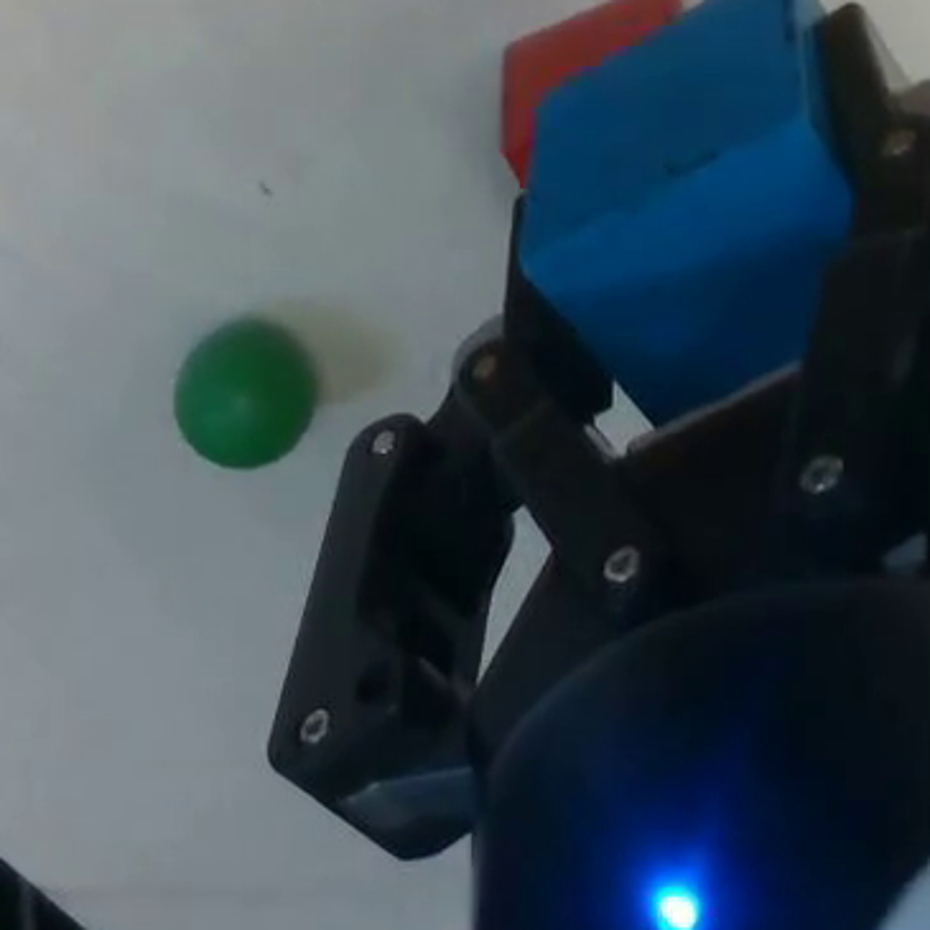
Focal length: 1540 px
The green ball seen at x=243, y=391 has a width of 1.8 inches.
